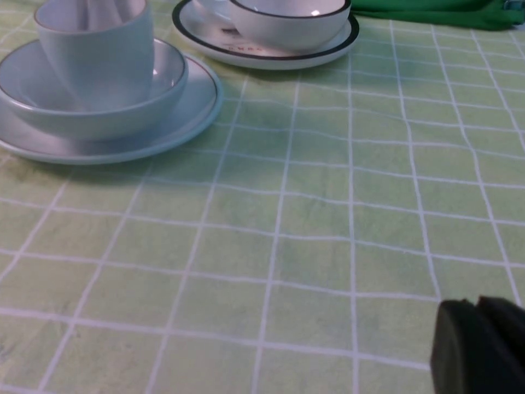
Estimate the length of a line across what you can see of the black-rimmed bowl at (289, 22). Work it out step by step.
True size ≈ 9.8 cm
Edges: (235, 26), (343, 26)
Size in pixels = 343 - 235 = 108 px
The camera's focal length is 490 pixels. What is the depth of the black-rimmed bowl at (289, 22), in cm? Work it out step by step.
Distance = focal length · true size / size in pixels = 490 · 9.8 / 108 = 44.5 cm
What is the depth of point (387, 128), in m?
0.413
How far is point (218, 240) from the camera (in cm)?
30.3
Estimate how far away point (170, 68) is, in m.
0.367
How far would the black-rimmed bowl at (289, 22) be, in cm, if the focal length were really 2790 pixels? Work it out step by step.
Distance = focal length · true size / size in pixels = 2790 · 9.8 / 108 = 253.2 cm
